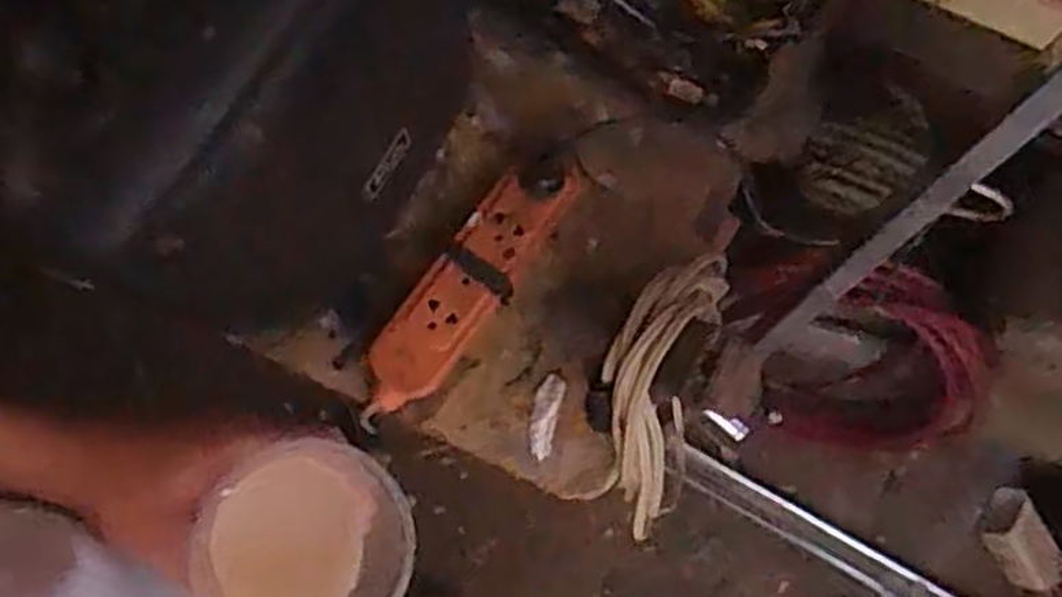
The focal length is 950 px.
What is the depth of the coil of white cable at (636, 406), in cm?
69.2
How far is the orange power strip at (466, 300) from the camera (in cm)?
67.1
